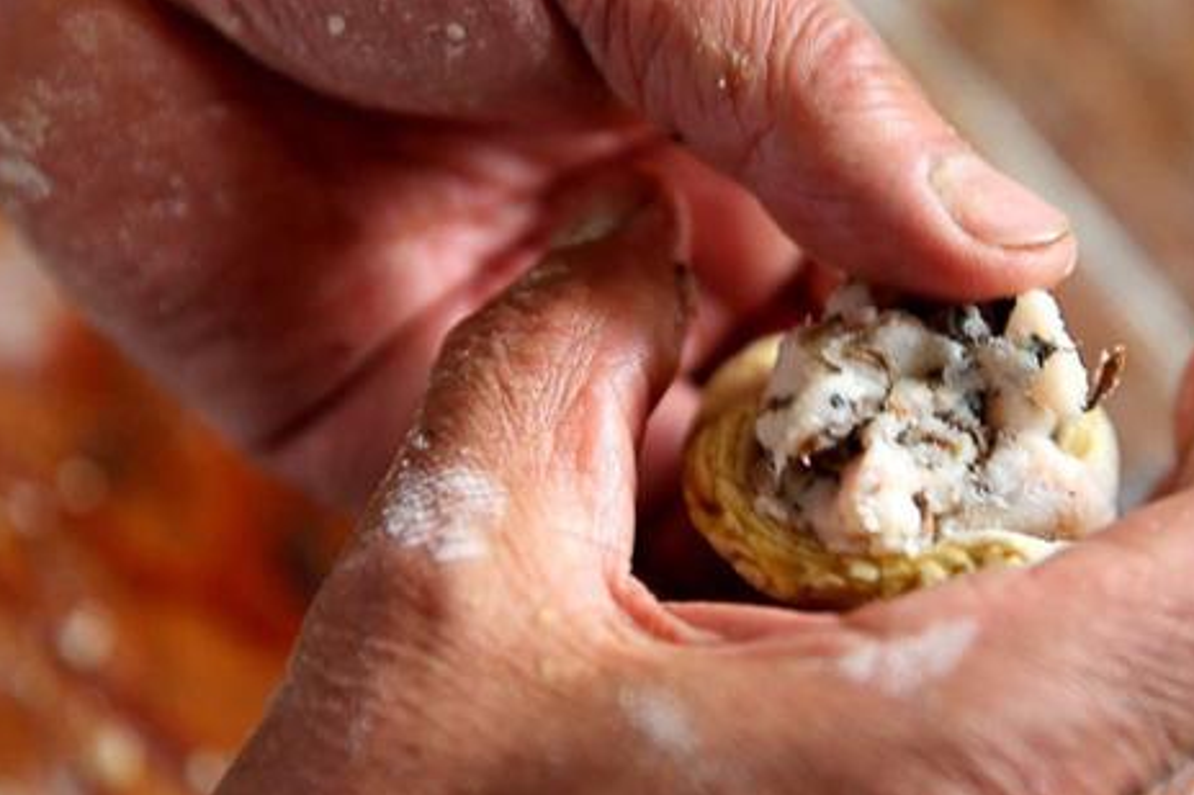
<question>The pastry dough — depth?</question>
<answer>28.1 cm.</answer>
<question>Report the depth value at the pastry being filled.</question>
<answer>28.2 cm.</answer>
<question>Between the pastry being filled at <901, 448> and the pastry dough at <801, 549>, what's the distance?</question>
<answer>1.4 cm.</answer>
